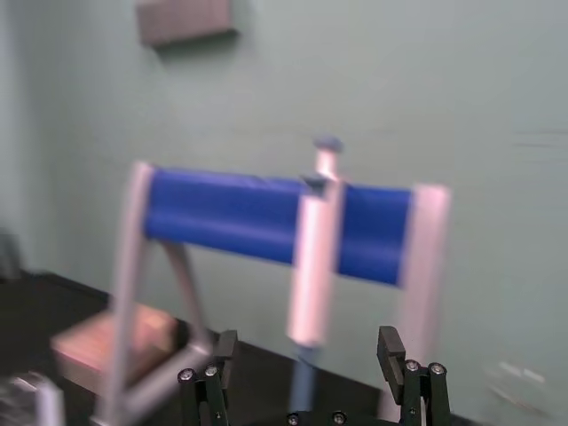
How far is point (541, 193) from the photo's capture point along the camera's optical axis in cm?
51.4

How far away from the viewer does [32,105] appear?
3.752 feet

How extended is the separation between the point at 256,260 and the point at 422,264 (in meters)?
0.620

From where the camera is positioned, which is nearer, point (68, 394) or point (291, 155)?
point (68, 394)

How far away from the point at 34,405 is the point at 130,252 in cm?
14.4

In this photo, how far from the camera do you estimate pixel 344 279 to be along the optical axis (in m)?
0.716

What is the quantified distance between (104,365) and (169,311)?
26.58 inches

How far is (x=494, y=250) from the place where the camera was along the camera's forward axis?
0.566m

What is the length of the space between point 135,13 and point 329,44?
1.526 ft

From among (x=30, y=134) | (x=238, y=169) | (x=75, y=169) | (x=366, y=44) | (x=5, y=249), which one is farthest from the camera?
(x=5, y=249)

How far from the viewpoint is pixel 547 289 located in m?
0.543

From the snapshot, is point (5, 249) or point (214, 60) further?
point (5, 249)

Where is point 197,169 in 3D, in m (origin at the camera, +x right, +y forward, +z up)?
(-0.218, 0.846, 0.118)

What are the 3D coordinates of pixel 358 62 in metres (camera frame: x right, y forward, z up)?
(0.121, 0.597, 0.268)

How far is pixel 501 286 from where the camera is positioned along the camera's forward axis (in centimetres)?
57.4

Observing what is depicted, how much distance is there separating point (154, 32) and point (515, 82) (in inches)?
27.52

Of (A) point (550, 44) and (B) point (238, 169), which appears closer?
(A) point (550, 44)

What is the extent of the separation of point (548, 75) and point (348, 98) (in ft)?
0.953

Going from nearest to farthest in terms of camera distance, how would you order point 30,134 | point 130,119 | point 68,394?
point 68,394 → point 130,119 → point 30,134

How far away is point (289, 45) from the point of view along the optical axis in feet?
2.132

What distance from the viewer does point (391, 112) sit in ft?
1.935

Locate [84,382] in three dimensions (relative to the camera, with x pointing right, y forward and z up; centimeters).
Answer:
(-24.8, 42.4, -20.1)

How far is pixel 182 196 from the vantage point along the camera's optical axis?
33.6cm
